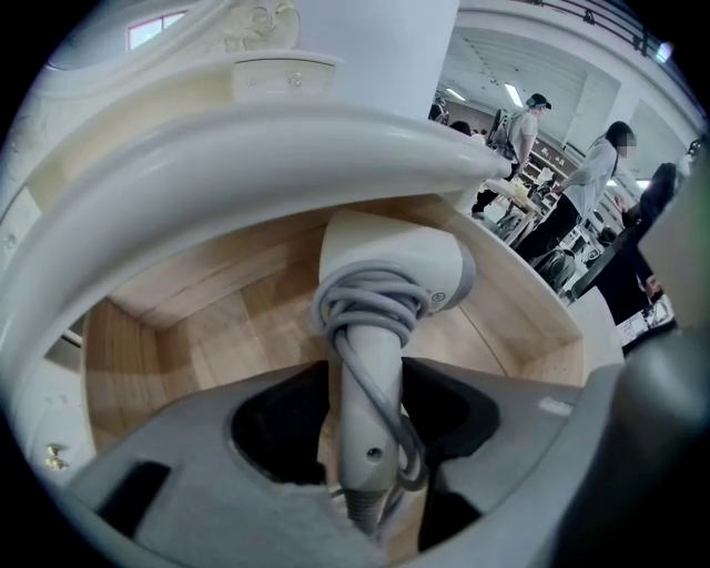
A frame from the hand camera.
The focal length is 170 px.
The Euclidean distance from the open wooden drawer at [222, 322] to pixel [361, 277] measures 13.5 centimeters.
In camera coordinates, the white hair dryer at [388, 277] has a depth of 9.9 centimeters.
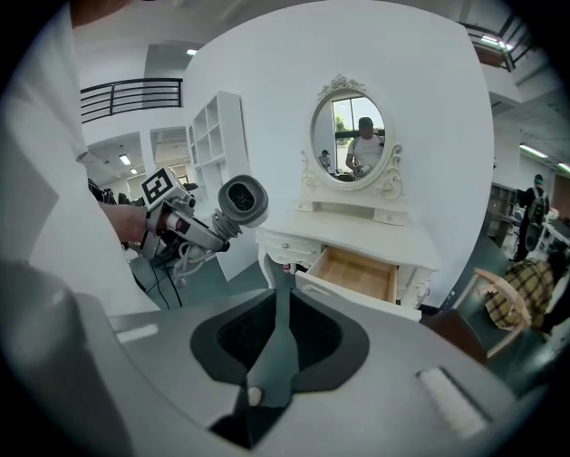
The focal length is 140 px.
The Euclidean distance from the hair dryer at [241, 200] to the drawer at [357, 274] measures 58.3 centimeters.
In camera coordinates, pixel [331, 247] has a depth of 64.9 centimeters.
